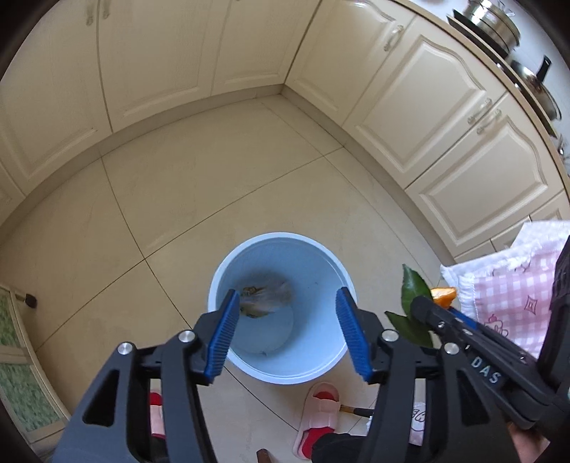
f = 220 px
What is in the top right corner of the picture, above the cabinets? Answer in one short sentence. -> It is shiny metal cookware on a countertop.
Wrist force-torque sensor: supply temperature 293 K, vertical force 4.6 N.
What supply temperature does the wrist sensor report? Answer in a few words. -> 293 K
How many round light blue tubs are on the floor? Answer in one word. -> One
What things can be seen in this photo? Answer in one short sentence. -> There are cream cabinets, a tiled floor, a light blue tub, a black gripper with blue pads, pink and white checked cloth, and some metal cookware.
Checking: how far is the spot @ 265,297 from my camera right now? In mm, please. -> 512 millimetres
